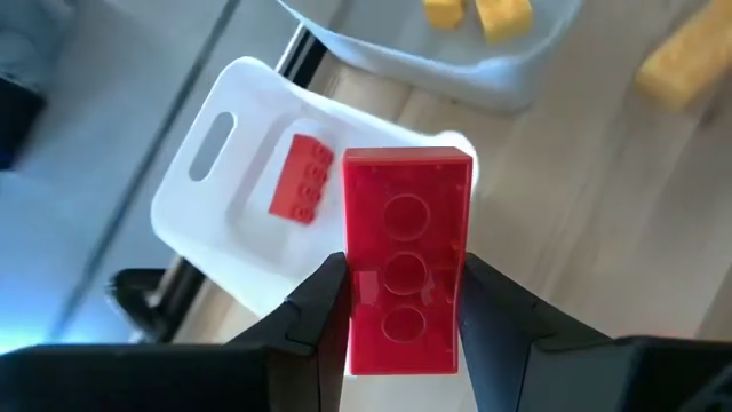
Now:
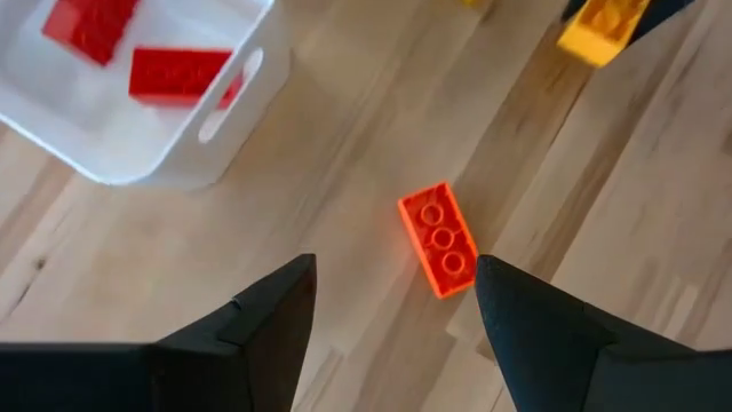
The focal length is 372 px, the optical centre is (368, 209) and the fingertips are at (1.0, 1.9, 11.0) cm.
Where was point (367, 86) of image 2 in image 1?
[562, 216]
